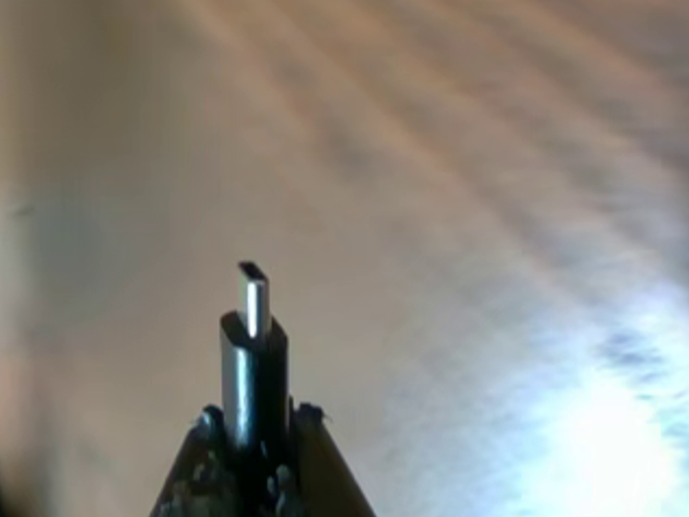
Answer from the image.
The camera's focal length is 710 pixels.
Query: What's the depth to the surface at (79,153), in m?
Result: about 0.287 metres
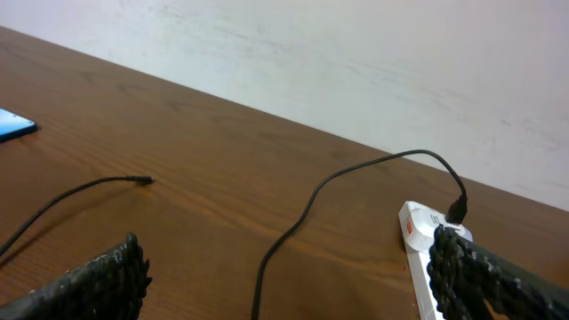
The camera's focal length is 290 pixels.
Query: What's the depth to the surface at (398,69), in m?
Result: about 0.537 metres
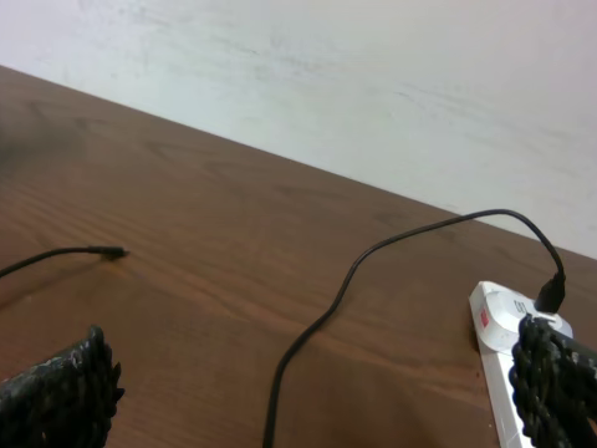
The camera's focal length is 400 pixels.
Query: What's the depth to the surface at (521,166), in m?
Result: about 0.555 metres
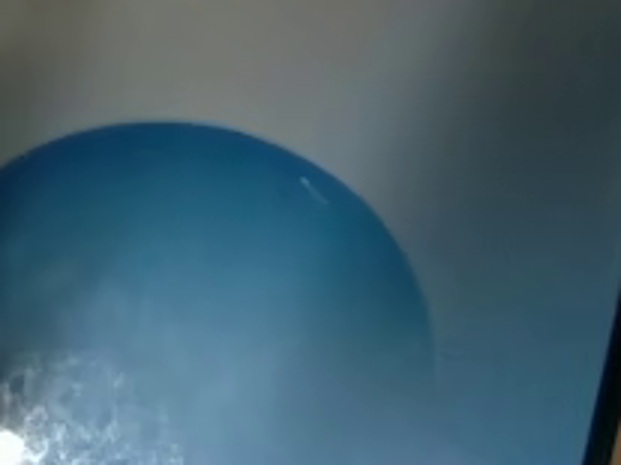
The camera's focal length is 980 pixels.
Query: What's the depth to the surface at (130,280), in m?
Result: about 0.077 metres
